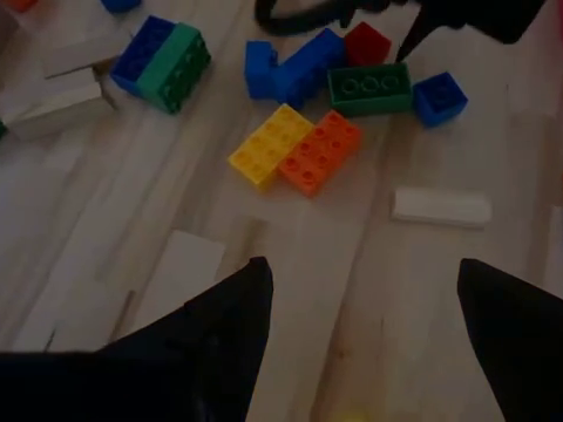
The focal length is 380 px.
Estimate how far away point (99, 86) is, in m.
0.29
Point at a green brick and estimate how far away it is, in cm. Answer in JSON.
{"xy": [372, 89], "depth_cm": 29.9}
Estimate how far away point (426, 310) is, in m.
0.27
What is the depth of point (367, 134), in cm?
31.0
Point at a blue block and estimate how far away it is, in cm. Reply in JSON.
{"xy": [153, 34], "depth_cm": 30.4}
